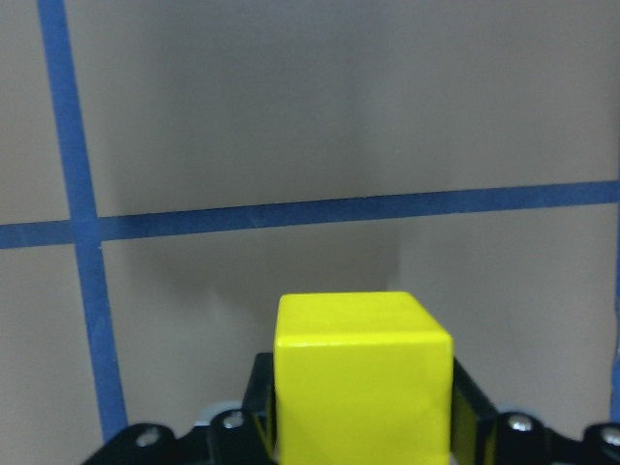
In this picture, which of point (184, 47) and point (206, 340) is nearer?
point (184, 47)

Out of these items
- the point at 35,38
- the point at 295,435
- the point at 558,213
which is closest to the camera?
the point at 295,435

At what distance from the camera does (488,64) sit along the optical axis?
0.647 feet

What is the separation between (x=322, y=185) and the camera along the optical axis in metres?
0.200

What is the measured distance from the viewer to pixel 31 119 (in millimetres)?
188

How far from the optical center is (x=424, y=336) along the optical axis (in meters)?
0.136

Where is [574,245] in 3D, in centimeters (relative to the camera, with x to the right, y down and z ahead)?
(12.1, 0.7, 21.3)

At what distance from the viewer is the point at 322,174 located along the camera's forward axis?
0.200 metres

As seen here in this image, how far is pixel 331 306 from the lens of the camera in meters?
0.161

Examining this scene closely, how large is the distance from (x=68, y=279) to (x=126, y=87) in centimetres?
8.7

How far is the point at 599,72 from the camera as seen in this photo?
201mm

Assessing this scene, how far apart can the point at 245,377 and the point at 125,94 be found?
136 mm

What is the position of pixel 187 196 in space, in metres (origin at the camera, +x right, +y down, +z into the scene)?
(-0.057, -0.015, 0.197)

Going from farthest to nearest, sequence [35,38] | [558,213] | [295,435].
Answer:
[558,213] > [35,38] > [295,435]

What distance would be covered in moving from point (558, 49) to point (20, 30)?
226 millimetres

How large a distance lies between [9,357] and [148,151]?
0.371ft

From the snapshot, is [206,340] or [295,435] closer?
[295,435]

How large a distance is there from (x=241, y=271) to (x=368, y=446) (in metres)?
0.096

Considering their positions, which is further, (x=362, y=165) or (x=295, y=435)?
(x=362, y=165)

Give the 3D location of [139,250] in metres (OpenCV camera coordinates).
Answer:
(-0.078, 0.008, 0.199)

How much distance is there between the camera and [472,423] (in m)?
0.112

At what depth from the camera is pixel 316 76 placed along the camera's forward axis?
193 mm

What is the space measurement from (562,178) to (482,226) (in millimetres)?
42
